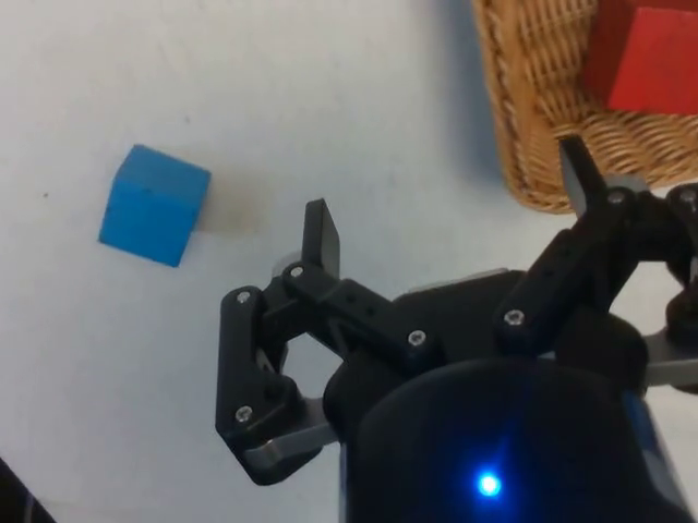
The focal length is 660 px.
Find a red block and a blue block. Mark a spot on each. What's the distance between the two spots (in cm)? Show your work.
Red block: pixel (652, 65), depth ~ 32.4 cm
Blue block: pixel (153, 205), depth ~ 39.0 cm
Difference in the image plane ~ 26.9 cm
Depth difference = 39.0 - 32.4 = 6.6 cm
Total distance = sqrt(difference in the image plane**2 + depth difference**2) = sqrt(26.9**2 + 6.6**2) = 27.7 cm
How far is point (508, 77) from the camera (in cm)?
32.9
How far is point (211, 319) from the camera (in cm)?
50.1
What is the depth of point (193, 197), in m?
0.40
